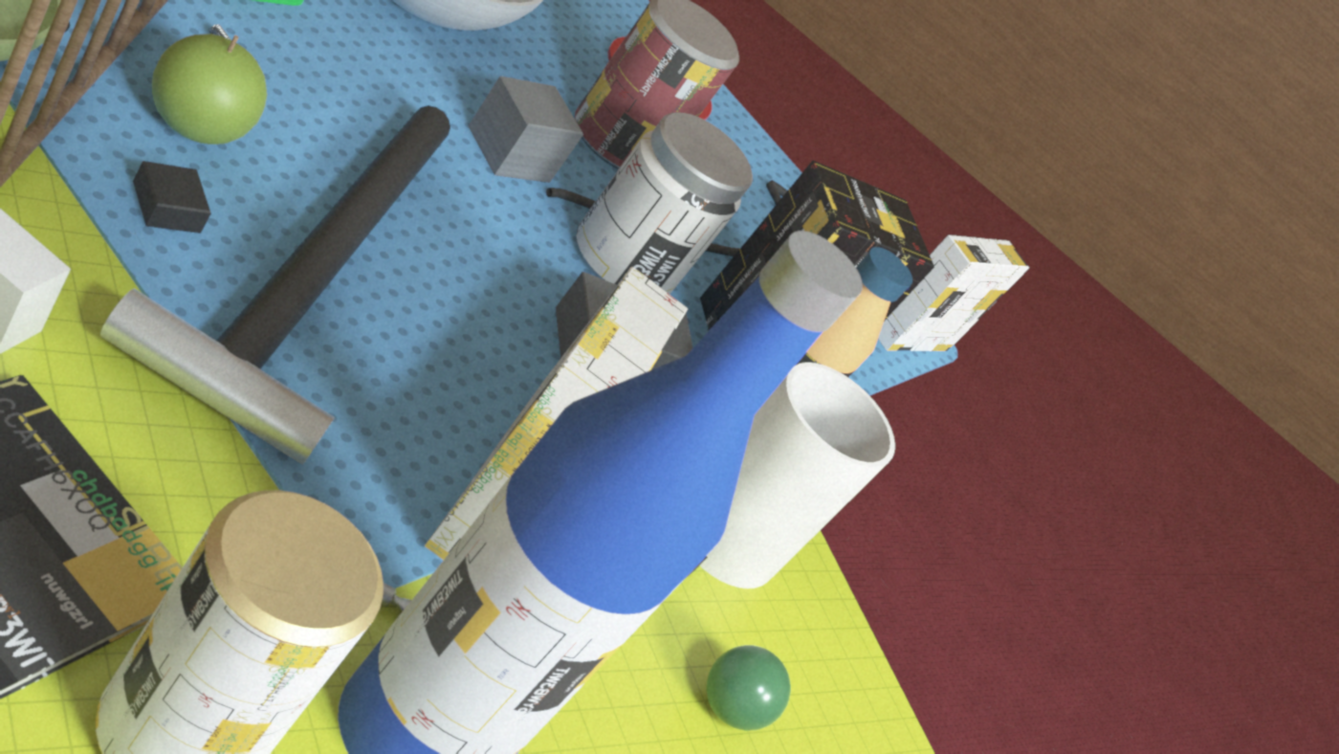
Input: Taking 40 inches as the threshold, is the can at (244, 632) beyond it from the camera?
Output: no
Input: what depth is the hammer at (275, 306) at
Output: 29.8 inches
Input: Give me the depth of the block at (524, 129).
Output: 38.2 inches
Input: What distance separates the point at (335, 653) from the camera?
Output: 20.9 inches
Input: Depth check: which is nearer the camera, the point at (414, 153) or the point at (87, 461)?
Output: the point at (87, 461)
